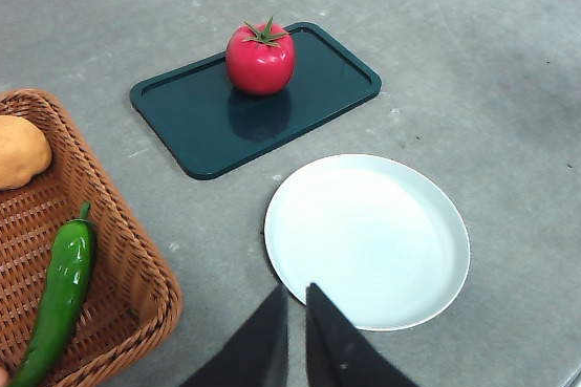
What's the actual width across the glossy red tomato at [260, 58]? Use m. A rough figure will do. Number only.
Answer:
0.08
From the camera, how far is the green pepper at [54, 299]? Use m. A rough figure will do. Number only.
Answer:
0.35
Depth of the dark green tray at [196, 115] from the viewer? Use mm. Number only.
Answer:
532
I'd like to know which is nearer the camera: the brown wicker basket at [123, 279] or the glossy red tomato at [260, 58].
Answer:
brown wicker basket
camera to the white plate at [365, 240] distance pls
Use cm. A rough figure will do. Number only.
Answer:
45
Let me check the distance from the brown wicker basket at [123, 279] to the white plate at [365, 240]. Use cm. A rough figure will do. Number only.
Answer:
21
